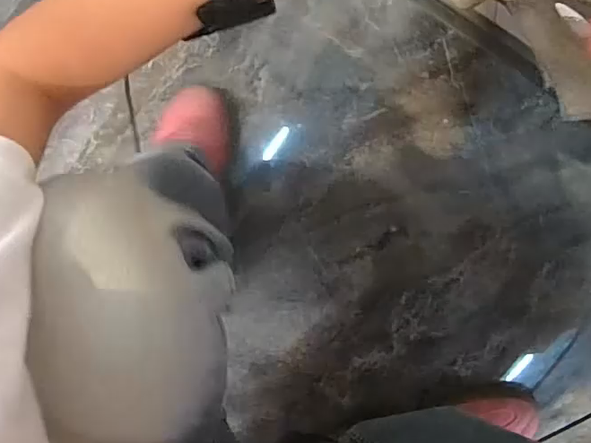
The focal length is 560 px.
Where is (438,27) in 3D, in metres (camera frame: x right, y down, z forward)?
(0.165, -0.215, 0.584)

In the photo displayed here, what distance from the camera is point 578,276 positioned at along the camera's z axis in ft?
1.834

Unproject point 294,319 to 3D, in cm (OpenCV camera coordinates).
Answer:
(0.0, 11.8, 66.0)

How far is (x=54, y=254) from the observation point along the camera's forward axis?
20.1 cm

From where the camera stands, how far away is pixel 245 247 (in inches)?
26.61

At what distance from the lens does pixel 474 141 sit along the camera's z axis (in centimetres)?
58.0

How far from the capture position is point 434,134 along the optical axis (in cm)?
59.4

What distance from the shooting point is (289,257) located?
65.7 centimetres

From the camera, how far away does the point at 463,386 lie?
0.603 metres

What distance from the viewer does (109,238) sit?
211 mm

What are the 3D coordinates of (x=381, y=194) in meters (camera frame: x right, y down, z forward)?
(0.097, -0.029, 0.621)

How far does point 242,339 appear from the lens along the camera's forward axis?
679mm
